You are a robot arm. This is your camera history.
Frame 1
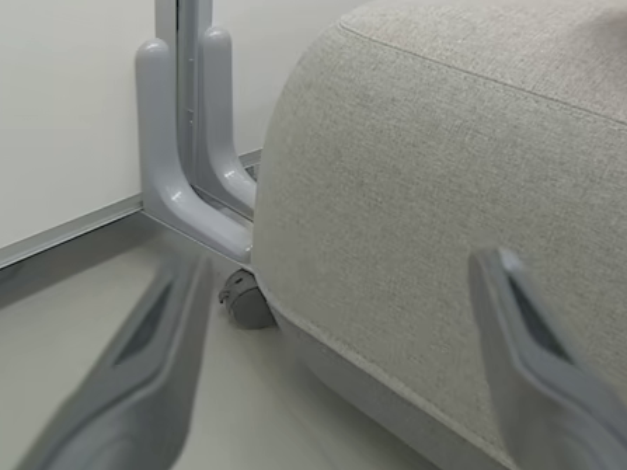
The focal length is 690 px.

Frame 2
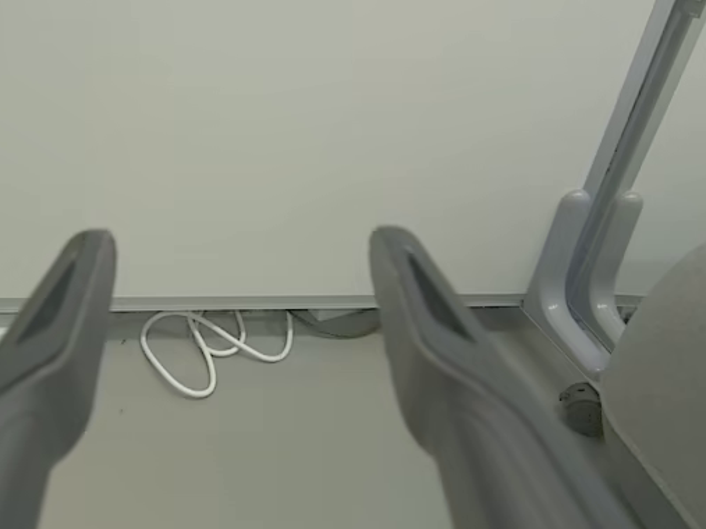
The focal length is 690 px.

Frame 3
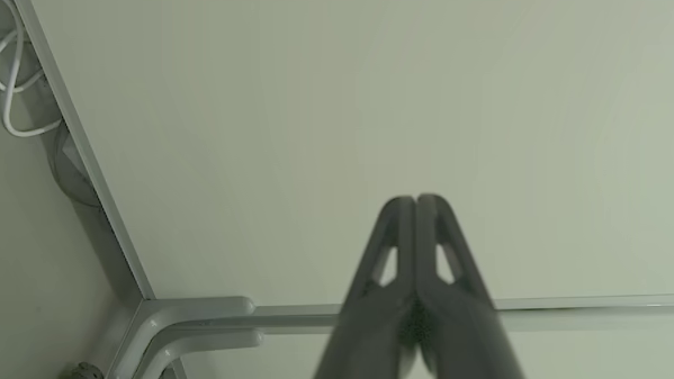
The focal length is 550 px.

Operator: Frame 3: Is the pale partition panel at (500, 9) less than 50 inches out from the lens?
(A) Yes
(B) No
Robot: A
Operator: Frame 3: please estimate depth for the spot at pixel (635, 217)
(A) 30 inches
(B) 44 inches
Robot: A
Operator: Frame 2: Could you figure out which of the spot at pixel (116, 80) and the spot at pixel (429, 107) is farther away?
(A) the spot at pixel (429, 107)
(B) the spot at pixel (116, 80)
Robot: A
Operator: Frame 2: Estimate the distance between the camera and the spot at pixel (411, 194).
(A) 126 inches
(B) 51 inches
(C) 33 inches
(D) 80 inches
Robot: C
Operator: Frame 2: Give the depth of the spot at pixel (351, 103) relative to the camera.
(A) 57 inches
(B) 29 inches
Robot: B
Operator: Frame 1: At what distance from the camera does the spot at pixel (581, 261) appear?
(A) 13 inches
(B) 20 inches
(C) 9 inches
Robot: A
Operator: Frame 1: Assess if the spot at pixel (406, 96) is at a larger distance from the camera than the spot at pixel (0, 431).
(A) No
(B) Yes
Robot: A
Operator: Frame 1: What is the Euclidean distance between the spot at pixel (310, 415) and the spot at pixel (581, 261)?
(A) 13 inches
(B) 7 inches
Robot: A
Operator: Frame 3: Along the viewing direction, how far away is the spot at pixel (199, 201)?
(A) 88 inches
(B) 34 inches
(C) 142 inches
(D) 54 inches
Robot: B
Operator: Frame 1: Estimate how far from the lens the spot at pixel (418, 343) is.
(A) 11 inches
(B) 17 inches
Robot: B
